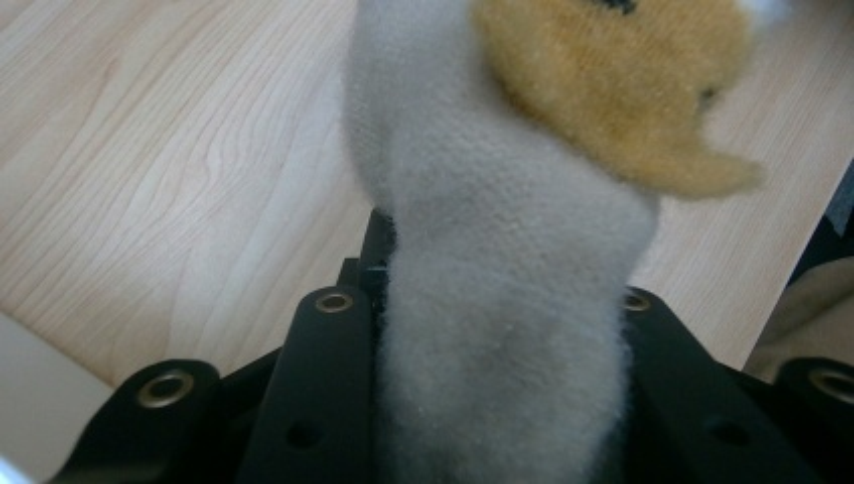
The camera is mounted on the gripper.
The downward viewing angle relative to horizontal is 79 deg.
